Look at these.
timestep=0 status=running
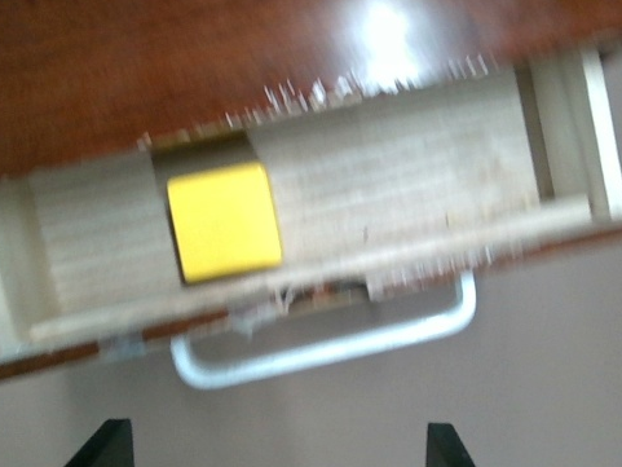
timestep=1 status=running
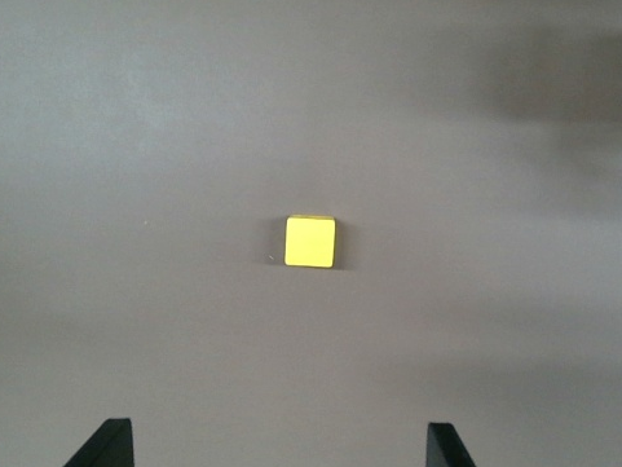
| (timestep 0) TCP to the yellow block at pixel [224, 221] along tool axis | 3.7 inches |
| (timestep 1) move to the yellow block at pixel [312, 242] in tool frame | right by 0.3 inches, up by 1.2 inches and forward by 13.9 inches |
